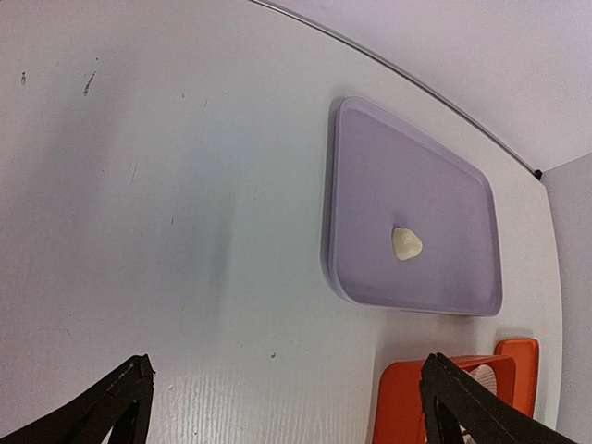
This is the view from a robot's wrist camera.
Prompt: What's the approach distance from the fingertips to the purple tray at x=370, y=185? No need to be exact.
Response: Only counting the approach direction, the purple tray at x=370, y=185 is forward of the fingertip plane by 23 cm.

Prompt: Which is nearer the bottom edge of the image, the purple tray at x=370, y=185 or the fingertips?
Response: The fingertips are nearer the bottom of the image than the purple tray at x=370, y=185.

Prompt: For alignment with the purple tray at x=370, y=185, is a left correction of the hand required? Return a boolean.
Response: false

